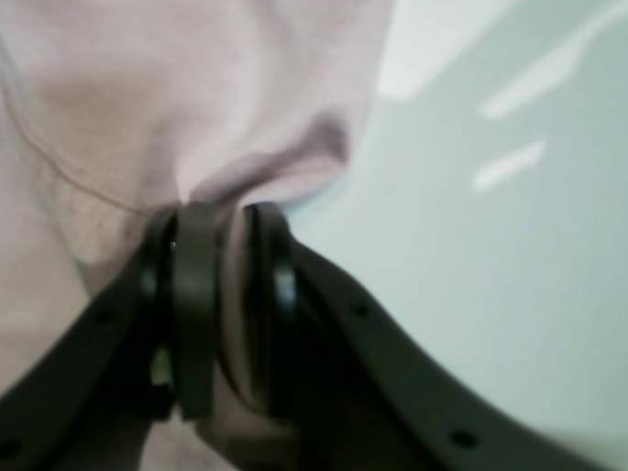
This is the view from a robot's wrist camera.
Q1. what depth is point (5, 142) at
Use centimetres. Answer in JSON.
A1. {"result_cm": 13.7}

Q2. Check whether point (492, 158) lies at a greater depth than point (93, 381). Answer in JSON.
A2. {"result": true}

Q3. More than 30 centimeters between the camera and point (506, 252)? Answer in JSON.
A3. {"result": false}

Q4. Is point (127, 152) less than 30 centimeters away from where the picture was taken? Answer in JSON.
A4. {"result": true}

Q5. In this image, is point (142, 172) over 6 centimeters away from the camera? Answer in JSON.
A5. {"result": true}

Q6. Depth of point (163, 25) from the viewer (centimetres)? Answer in JSON.
A6. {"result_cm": 12.3}

Q7. So how far is point (142, 172) from point (163, 25) (centimetres)? Answer in JSON.
A7. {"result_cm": 3.7}

Q8. How far is point (506, 252) from point (93, 381) (centimetres)? Answer in JSON.
A8. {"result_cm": 8.1}

